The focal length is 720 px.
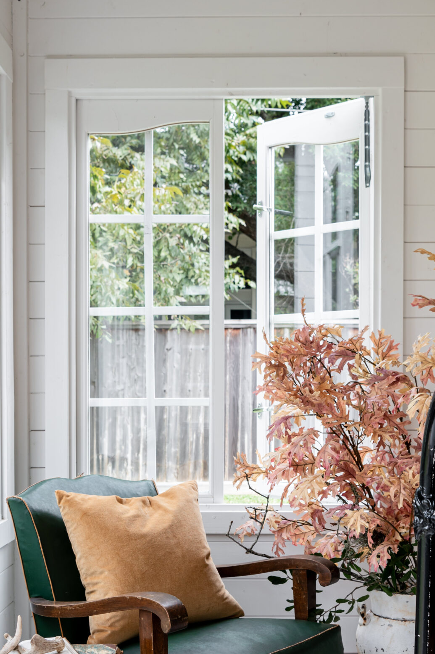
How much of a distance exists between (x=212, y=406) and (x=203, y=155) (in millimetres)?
946

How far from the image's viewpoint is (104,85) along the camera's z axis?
106 inches

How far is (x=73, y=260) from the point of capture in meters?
2.71

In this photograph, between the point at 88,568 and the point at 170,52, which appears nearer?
the point at 88,568

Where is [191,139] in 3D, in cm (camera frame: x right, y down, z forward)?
(-10, -70, 281)

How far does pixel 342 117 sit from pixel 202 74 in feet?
1.85

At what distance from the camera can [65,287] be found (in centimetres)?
266

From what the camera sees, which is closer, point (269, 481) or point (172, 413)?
point (269, 481)

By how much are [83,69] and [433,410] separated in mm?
2083

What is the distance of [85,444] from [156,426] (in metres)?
0.27

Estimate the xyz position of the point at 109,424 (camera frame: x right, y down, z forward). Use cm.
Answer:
(-41, 37, 274)

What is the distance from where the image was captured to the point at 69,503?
6.62 ft

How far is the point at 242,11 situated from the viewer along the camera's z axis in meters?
2.71

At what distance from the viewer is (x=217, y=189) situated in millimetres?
2780

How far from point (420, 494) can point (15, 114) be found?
2.14 m

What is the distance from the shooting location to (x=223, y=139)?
2781mm

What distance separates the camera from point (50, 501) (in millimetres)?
2107

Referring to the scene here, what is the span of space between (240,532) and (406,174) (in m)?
1.42

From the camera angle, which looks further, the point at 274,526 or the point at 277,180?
the point at 277,180

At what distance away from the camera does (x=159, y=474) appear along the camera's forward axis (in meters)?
2.73

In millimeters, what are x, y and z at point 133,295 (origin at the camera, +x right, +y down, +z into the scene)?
(-318, -116, 2776)
